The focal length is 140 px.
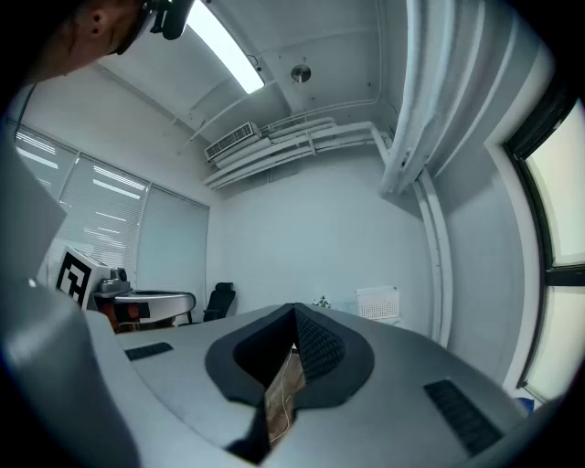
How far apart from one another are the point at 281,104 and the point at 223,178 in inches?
59.05

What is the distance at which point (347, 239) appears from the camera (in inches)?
64.29

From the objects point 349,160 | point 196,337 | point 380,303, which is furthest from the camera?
point 349,160

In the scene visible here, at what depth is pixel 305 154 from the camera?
178.4cm

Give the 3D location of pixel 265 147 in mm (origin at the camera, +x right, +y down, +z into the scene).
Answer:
(-400, -1168, 1704)

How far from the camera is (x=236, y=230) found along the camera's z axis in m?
2.28

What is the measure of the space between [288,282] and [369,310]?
1.10 meters

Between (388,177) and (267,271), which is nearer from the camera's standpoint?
(388,177)

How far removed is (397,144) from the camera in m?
0.79

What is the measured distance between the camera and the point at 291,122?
165.0 cm

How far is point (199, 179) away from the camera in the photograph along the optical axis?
2.10m

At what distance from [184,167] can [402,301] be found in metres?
3.63

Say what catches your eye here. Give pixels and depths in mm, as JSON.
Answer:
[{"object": "basket", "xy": [377, 303], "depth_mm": 911}]

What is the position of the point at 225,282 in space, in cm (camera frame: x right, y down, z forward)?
(-113.7, 82.2, 205.9)

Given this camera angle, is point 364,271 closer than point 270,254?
Yes

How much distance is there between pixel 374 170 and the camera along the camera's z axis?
5.449ft

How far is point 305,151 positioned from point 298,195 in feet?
2.06

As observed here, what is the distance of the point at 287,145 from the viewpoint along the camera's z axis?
165.0cm
